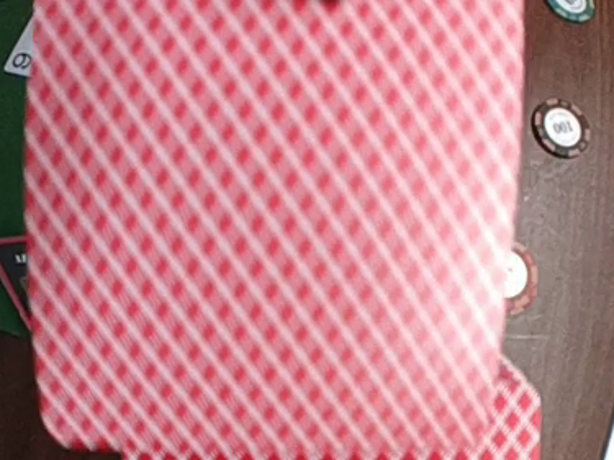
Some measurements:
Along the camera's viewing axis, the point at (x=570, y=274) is 11.9 inches out.
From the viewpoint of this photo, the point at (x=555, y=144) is 12.5 inches away.
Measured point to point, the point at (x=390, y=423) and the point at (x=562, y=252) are 11.3 inches apart.
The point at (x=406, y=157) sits 2.2 inches from the camera.
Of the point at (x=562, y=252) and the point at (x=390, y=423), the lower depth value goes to the point at (x=390, y=423).
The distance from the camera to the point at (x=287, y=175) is 2.2 inches.
